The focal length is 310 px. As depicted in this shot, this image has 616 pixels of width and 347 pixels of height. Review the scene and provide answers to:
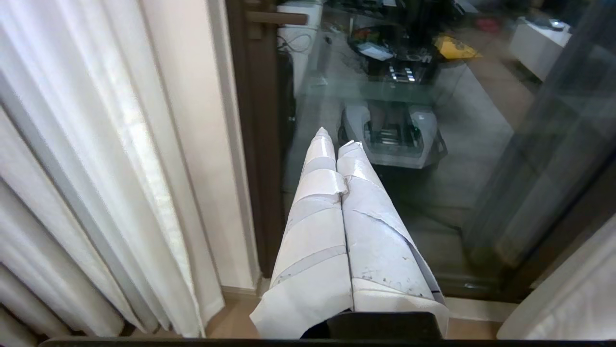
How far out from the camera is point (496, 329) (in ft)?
3.76

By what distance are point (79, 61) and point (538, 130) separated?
0.93 meters

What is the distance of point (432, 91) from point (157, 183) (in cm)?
62.4

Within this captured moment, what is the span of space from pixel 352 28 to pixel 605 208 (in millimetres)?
852

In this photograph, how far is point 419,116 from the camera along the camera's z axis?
739mm

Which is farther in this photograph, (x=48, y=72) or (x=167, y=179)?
(x=167, y=179)

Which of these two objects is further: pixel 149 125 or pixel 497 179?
pixel 497 179

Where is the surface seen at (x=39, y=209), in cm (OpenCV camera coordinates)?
(-54.1, 5.6, 61.6)

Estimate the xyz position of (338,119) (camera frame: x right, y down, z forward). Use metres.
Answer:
(0.071, -0.150, 0.765)

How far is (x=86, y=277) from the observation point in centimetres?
80.9

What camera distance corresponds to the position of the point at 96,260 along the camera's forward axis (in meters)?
0.74

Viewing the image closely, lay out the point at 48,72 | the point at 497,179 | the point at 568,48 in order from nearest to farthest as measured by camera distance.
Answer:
the point at 48,72
the point at 568,48
the point at 497,179

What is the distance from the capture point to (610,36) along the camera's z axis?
1.903ft

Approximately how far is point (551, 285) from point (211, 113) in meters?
0.98

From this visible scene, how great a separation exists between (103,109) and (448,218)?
0.93 meters

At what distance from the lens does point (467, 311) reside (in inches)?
46.35

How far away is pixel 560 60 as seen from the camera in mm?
617

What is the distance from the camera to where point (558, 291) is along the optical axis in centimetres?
81.1

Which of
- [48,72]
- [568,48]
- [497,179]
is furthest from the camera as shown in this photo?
[497,179]

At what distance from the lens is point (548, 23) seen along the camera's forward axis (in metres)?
0.57

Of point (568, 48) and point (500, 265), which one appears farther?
point (500, 265)

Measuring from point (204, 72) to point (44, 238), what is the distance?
516mm

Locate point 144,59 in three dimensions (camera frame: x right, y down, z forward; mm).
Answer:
(-277, -205, 518)
